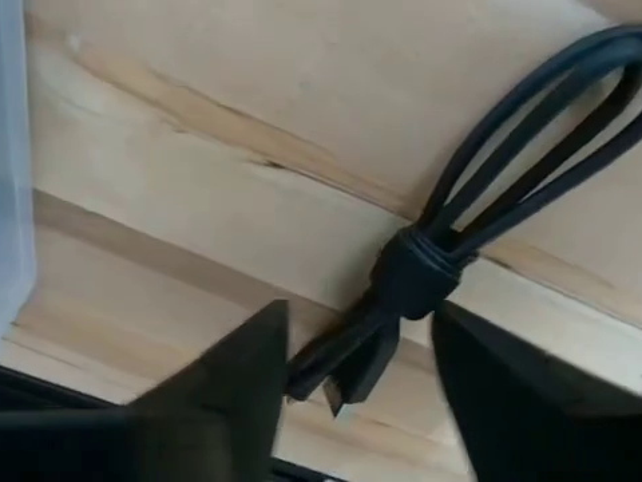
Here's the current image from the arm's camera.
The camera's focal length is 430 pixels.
Estimate, in the real 3D scene, the distance from the point at <365, 322> to the point at <40, 395>.
(a) 13.7 centimetres
(b) 8.3 centimetres
=> a
Guess how far the point at <244, 190> is from the lens.
(a) 3.6 centimetres
(b) 6.2 centimetres
(c) 10.7 centimetres
(d) 18.6 centimetres
=> c
How far is the point at <244, 190> away from the point at <131, 198>?
(a) 6.0 centimetres
(b) 1.5 centimetres
(c) 3.0 centimetres
(d) 11.9 centimetres
=> c
Does the camera see the point at <467, 32> from a shorter distance than the point at <365, 322>?
(a) No
(b) Yes
=> b
What depth would a depth sensor at the camera report for the point at <131, 198>?
(a) 6.9 centimetres
(b) 11.2 centimetres
(c) 18.0 centimetres
=> b
How far is the point at <328, 240> from me, looking through this camera?
(a) 11.3 centimetres
(b) 23.6 centimetres
=> a
What margin of depth does the point at <40, 395> have over the point at <462, 169>?
(a) 7.4 centimetres
(b) 4.3 centimetres
=> a
Report the point-to-point distance between the point at <328, 240> and the point at <462, 169>.
(a) 12.5 centimetres
(b) 3.8 centimetres
(c) 6.9 centimetres
=> b
